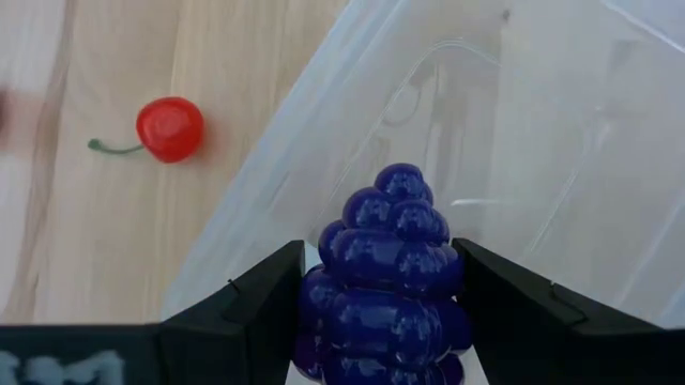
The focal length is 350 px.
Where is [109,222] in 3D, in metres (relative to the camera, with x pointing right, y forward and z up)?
(-0.102, 0.149, -0.012)

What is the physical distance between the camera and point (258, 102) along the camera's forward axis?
0.492 feet

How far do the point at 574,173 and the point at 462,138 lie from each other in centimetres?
4.9

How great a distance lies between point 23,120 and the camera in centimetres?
15.2

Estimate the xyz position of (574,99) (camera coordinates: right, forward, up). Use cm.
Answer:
(9.8, 14.7, 4.1)

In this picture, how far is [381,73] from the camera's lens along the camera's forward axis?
14.9cm

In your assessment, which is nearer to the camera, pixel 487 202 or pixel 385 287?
pixel 385 287

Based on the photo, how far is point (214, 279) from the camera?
0.483ft

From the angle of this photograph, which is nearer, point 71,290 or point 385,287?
point 385,287

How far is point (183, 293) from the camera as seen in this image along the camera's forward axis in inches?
5.81

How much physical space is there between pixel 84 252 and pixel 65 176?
0.034m

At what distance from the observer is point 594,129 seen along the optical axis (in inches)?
5.76

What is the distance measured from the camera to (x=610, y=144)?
5.75 inches

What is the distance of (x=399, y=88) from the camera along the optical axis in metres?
0.149

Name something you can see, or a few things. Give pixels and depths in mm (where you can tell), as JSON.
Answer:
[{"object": "clear rounded-rectangular plastic tupperware", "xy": [557, 151]}, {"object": "smooth red cherry", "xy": [172, 128], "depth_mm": 132}]

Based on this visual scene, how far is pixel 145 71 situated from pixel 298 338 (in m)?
0.135

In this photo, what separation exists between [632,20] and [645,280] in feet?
0.364
